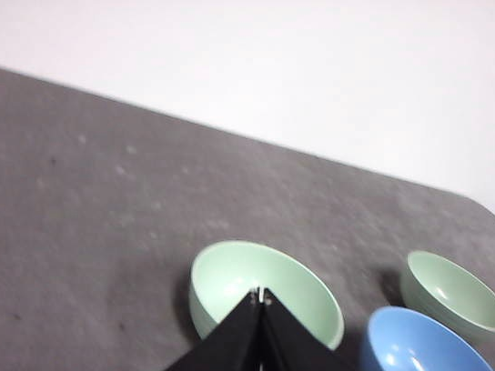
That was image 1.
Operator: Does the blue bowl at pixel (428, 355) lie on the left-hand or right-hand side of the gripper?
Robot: Right
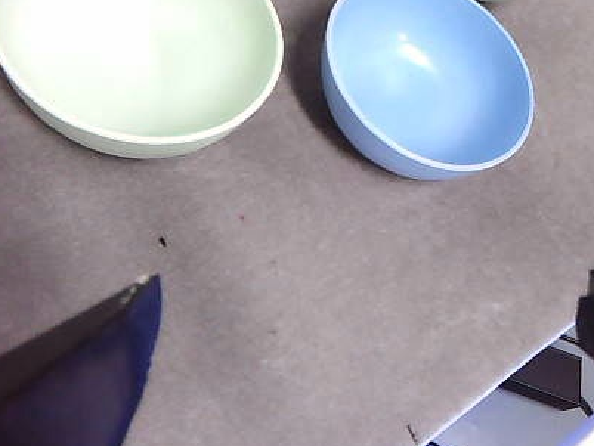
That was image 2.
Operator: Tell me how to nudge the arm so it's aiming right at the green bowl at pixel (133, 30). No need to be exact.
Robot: Left by 134 mm and up by 8 mm
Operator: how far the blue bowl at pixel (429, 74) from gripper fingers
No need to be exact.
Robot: Approx. 330 mm
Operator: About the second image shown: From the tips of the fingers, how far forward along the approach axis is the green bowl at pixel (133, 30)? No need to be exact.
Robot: Approx. 264 mm
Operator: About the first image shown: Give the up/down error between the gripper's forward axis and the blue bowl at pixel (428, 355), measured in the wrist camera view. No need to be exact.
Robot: Down by 201 mm
